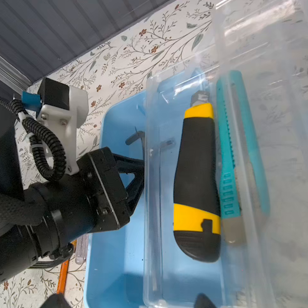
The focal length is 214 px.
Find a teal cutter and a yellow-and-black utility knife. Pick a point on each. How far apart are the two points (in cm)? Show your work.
Teal cutter: at (229, 147), depth ≈ 18.6 cm
Yellow-and-black utility knife: at (196, 170), depth ≈ 19.1 cm
Difference across the image ≈ 3.3 cm
Depth difference = 19.1 - 18.6 = 0.5 cm
Total distance = √(difference across the image² + depth difference²) = √(3.3² + 0.5²) = 3.3 cm
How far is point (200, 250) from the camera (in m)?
0.17
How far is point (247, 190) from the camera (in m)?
0.16
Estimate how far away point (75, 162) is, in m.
0.20
